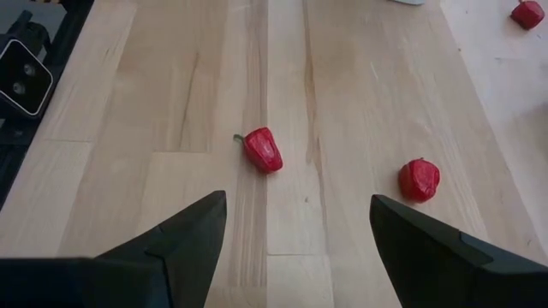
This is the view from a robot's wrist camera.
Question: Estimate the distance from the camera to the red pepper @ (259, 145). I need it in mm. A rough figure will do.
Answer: 217 millimeters

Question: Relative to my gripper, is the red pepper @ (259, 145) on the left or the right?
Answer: left

